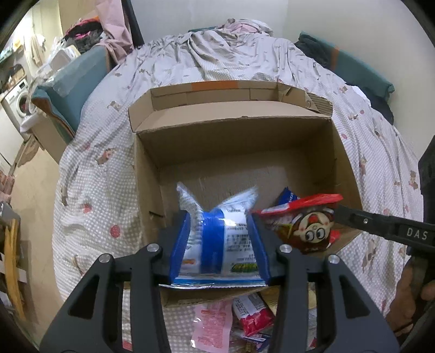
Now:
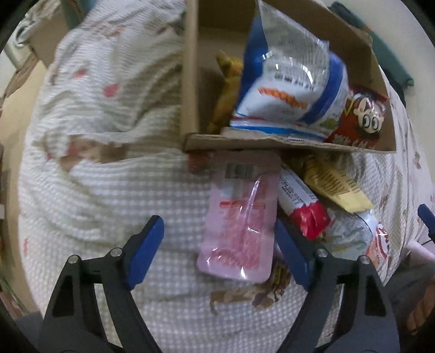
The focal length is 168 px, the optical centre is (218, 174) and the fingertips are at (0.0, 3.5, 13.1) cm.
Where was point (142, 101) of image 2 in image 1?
[138, 244]
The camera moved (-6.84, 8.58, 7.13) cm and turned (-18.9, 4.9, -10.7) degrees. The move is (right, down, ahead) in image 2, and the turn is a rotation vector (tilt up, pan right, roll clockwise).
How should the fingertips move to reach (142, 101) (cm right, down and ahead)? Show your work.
Same point in image 1: (138, 244)
Lens distortion: too large to triangulate
Depth by eye ≈ 15.5 cm
Right of the camera ≈ -8.2 cm
Down from the camera ≈ -7.9 cm
From the fingertips = (right, down, depth) − fingertips = (-8.2, -7.9, 15.5) − (0.0, 3.5, 13.1) = (-8.2, -11.4, 2.4) cm
Between the fingers? no
